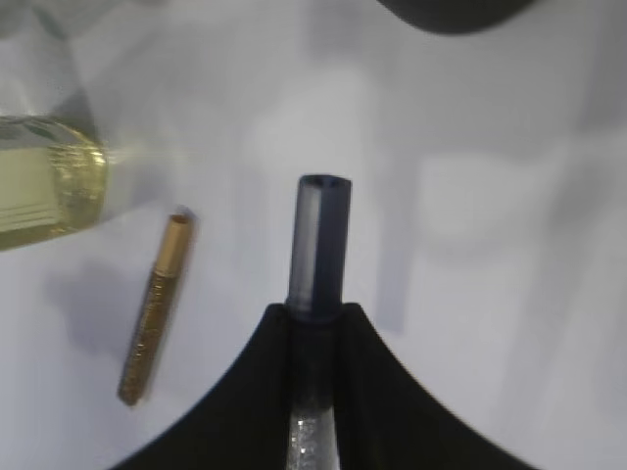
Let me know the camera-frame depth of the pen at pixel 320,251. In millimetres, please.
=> Around 98mm.
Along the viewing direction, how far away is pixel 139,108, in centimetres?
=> Roughly 24.3cm.
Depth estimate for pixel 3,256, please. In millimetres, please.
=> Around 316mm.
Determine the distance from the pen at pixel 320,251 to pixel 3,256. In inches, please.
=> 11.8in
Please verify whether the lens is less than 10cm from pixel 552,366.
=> no
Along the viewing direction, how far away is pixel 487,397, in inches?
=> Roughly 8.1in.
